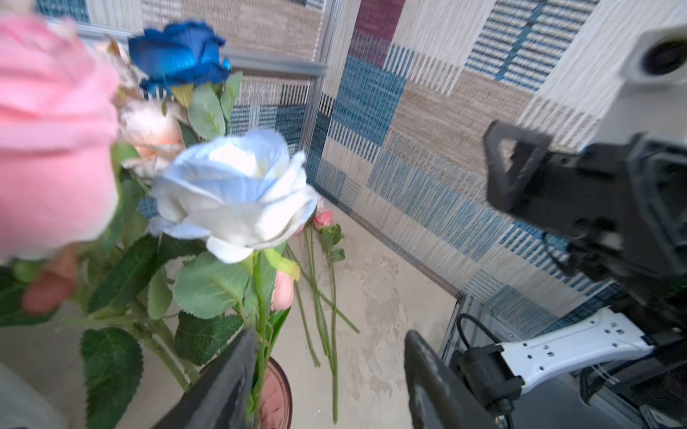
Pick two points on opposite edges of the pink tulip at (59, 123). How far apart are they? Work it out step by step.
Actual span ≈ 5.8 cm
Opposite edges: (59, 35), (59, 247)
Span in pixels = 247 - 35 = 212 px
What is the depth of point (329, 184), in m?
0.956
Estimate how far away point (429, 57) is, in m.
0.601
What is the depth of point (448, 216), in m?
0.695
